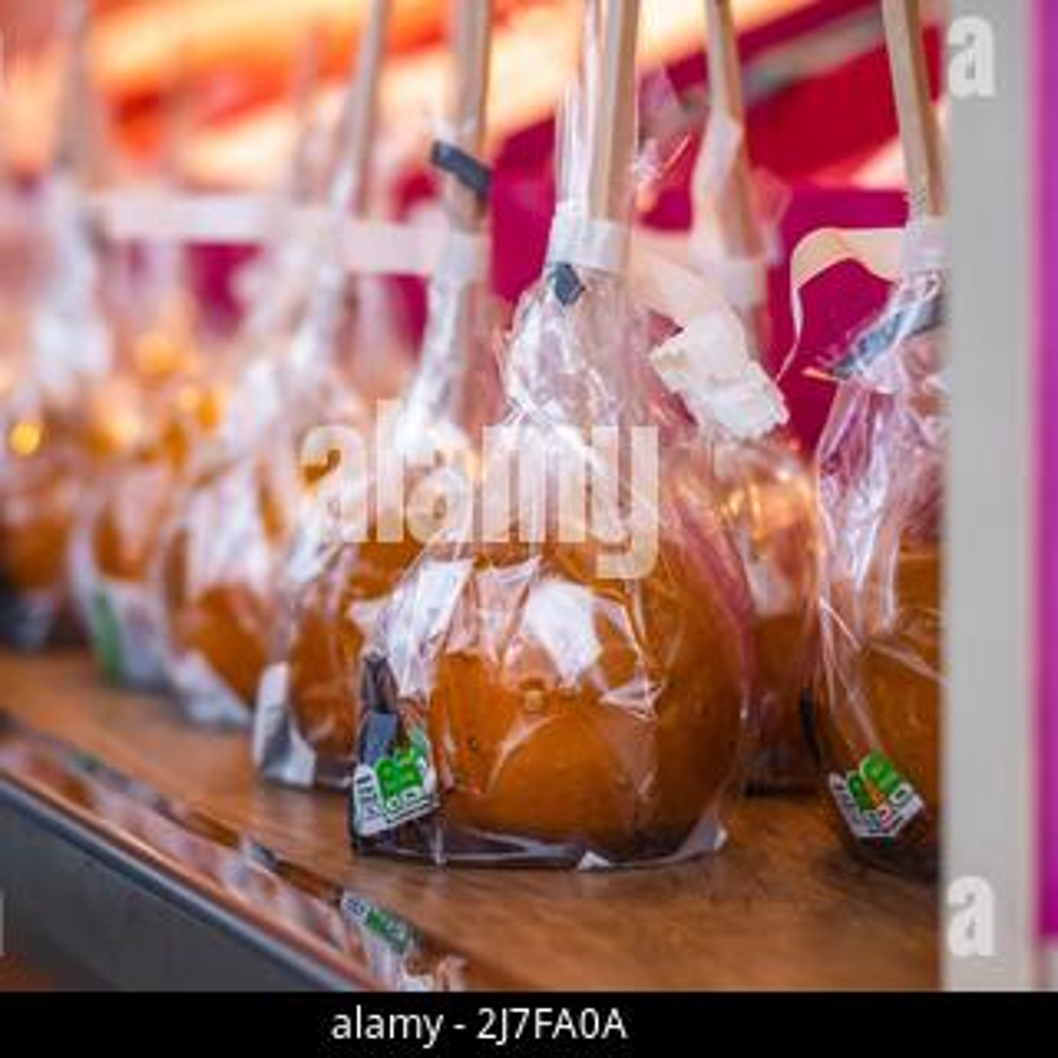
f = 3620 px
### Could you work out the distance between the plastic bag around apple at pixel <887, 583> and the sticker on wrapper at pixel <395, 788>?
5 inches.

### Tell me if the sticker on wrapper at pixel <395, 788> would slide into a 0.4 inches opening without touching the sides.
No.

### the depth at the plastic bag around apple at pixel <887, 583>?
33 inches.

